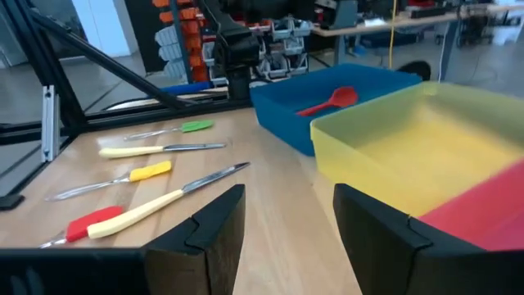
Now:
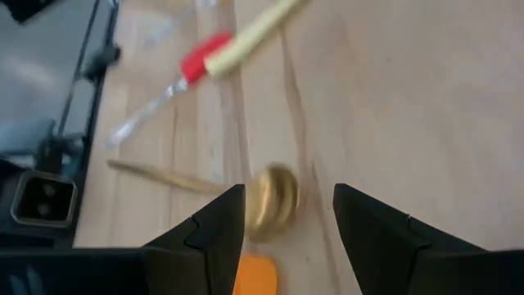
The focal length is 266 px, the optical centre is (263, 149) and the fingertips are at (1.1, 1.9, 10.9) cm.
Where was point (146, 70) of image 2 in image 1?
[35, 222]
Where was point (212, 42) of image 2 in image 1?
[103, 213]
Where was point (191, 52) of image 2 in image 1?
[83, 218]
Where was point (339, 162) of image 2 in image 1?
out of view
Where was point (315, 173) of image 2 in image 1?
out of view
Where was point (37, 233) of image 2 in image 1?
out of view
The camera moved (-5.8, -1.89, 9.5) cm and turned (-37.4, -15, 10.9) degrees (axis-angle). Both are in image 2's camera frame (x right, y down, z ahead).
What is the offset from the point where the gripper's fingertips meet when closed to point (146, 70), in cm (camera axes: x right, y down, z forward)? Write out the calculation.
Same point in image 1: (35, 222)
Lens distortion: small
With the camera's turn undone = (35, 222) rotated by (37.4, 15, -10.9) degrees = (135, 75)
Parallax in x = 135 − 146 = -11 px
Pixels from centre = 135 − 263 = -128 px
Depth = (focal length × move right − pixels from centre × move ahead) ÷ parallax = (266 × (-5.8) − (-128) × 9.5) ÷ (-11) = (-1542.8 − (-1216)) ÷ (-11) = -326.8 ÷ (-11) = 29.7 cm
Right of the camera = (x − centre x) × depth ÷ focal length = (146 − 263) × 29.7 ÷ 266 = -13.1 cm
Down from the camera = (y − centre y) × depth ÷ focal length = (70 − 149) × 29.7 ÷ 266 = -8.8 cm
From the fingertips = (right, down, depth) − fingertips = (-13.1, -8.8, 29.7) − (1.1, 1.9, 10.9) = (-14.2, -10.7, 18.8) cm
Would the fingertips close on that exact spot? no
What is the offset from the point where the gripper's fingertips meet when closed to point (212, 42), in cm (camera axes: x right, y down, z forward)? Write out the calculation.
Same point in image 1: (103, 213)
Lens distortion: small
With the camera's turn undone = (103, 213) rotated by (37.4, 15, -10.9) degrees = (182, 56)
Parallax in x = 182 − 212 = -30 px
Pixels from centre = 182 − 263 = -81 px
Depth = (focal length × move right − pixels from centre × move ahead) ÷ parallax = (266 × (-5.8) − (-81) × 9.5) ÷ (-30) = (-1542.8 − (-769.5)) ÷ (-30) = -773.3 ÷ (-30) = 25.8 cm
Right of the camera = (x − centre x) × depth ÷ focal length = (212 − 263) × 25.8 ÷ 266 = -4.9 cm
Down from the camera = (y − centre y) × depth ÷ focal length = (42 − 149) × 25.8 ÷ 266 = -10.4 cm
From the fingertips = (right, down, depth) − fingertips = (-4.9, -10.4, 25.8) − (1.1, 1.9, 10.9) = (-6.0, -12.3, 14.9) cm
Would the fingertips close on that exact spot? no
